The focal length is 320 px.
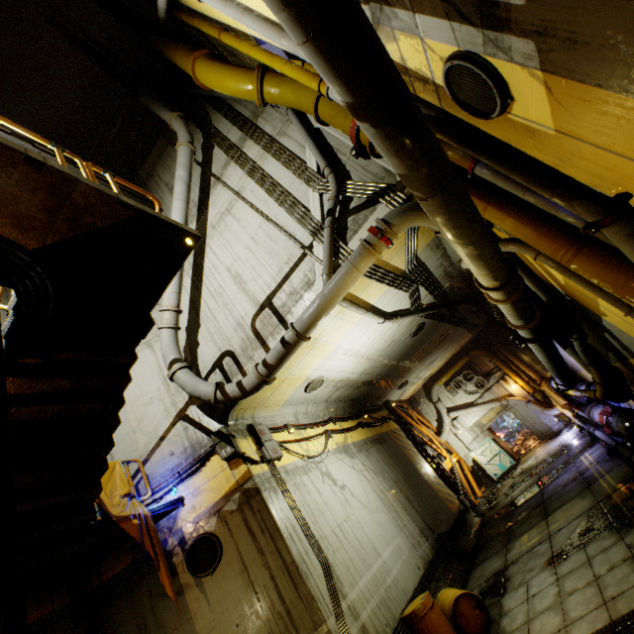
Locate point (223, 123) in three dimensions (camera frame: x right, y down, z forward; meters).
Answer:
(-3.43, -7.10, 11.62)

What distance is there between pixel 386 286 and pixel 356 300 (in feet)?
3.90

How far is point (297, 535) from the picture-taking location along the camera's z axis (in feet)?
25.2

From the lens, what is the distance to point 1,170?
382 cm

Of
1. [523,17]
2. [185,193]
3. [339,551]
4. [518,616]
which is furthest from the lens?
[185,193]

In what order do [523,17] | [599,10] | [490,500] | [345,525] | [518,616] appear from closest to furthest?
[599,10] < [523,17] < [518,616] < [345,525] < [490,500]

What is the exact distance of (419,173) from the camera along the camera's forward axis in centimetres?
328

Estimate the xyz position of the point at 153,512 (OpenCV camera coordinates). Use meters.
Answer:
(-3.76, 4.49, 7.28)

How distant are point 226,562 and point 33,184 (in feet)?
26.5

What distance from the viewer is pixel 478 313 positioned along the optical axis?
18.5m

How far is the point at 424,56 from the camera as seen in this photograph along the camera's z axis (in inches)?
142

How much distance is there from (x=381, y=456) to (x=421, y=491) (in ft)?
7.37

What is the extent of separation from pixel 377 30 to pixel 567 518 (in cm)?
1154

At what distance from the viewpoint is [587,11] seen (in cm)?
205

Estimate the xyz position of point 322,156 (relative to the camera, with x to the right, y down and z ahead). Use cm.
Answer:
(14, -419, 825)

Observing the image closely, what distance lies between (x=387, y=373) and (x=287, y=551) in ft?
32.7

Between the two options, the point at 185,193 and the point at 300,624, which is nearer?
the point at 300,624

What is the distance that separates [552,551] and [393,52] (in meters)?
10.6

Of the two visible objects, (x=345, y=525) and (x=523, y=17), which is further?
(x=345, y=525)

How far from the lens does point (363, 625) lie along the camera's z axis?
698 centimetres

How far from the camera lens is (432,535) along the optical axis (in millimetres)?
11586

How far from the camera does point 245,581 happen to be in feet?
22.9

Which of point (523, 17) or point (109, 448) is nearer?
point (523, 17)
